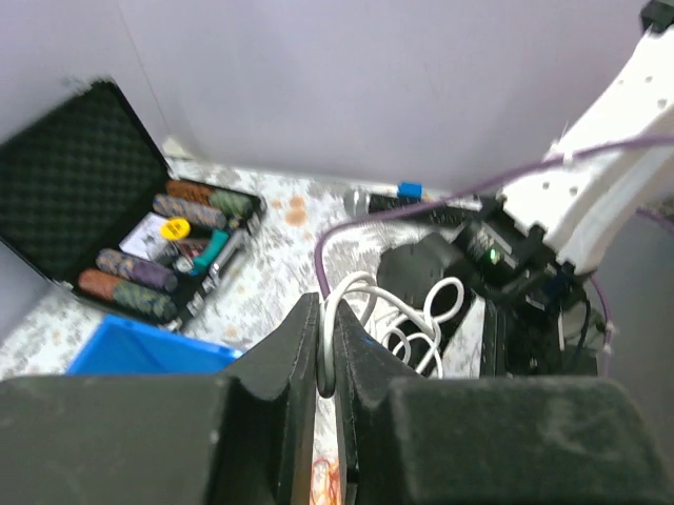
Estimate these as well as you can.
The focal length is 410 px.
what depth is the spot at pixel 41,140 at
600mm
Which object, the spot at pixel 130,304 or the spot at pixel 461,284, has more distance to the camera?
the spot at pixel 130,304
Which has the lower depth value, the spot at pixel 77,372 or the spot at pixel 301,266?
the spot at pixel 77,372
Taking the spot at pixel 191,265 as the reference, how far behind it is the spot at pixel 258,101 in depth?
109mm
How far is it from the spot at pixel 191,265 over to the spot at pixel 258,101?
344mm
